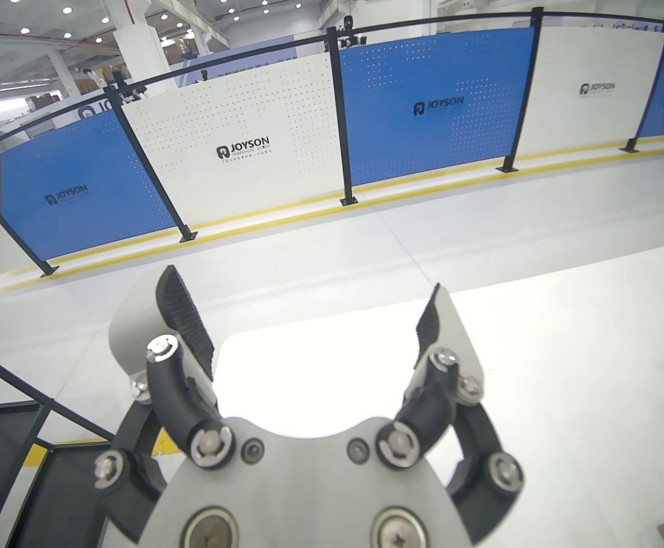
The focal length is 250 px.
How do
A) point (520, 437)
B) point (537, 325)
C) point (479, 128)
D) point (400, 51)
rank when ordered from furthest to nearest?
point (479, 128) > point (400, 51) > point (537, 325) > point (520, 437)

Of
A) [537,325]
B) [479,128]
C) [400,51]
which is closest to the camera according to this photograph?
[537,325]

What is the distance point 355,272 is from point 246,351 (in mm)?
1115

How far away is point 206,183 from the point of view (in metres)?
1.939

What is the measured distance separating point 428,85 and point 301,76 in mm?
906

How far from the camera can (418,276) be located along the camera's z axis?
137.5 cm

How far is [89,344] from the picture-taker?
1.434 meters

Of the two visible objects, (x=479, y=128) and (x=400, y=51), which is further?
(x=479, y=128)

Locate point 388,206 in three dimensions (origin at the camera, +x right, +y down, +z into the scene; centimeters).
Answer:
(58.7, -55.5, 193.7)

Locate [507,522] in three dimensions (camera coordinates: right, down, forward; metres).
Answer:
(0.203, 0.256, 0.230)

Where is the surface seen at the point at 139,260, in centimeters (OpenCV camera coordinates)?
(-147.0, -13.7, 204.4)

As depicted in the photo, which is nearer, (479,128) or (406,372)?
(406,372)

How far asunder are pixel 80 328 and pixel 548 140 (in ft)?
12.922

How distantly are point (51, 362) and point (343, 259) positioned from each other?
1918mm

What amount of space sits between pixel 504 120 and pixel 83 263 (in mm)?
3829

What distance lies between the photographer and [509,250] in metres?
1.385

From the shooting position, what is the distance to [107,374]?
1250 mm

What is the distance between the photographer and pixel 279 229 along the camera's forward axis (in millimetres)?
1965

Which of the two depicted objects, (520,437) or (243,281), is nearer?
(520,437)

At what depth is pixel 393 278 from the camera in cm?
139.9

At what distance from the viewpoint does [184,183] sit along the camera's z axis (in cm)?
191.6

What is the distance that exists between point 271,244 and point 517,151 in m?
2.268

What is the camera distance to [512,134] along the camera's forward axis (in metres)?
1.953
